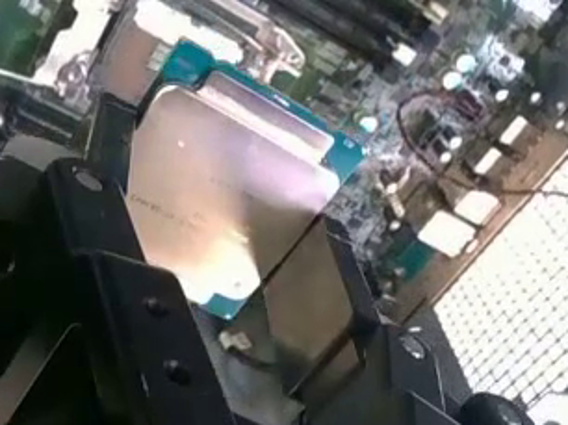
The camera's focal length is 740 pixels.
When you look at this picture and think about how far things are from the camera, which would you say is nearer, the spot at (175, 130) or the spot at (338, 205)?
Answer:
The spot at (175, 130).
For this image, determine the depth of the spot at (307, 119).
Answer:
142 mm.
The spot at (368, 149) is less than 630 mm from camera, true? (Y/N)
Answer:
Y.
Which is the far one, the spot at (28, 60) or the spot at (216, 258)?
Answer:
The spot at (28, 60).
I need the actual distance from the spot at (216, 258) to the spot at (368, 149), not the on-screen one.
Answer:
215 mm.
What's the distance to the spot at (461, 108) from the camera position?
Answer:
349 mm.
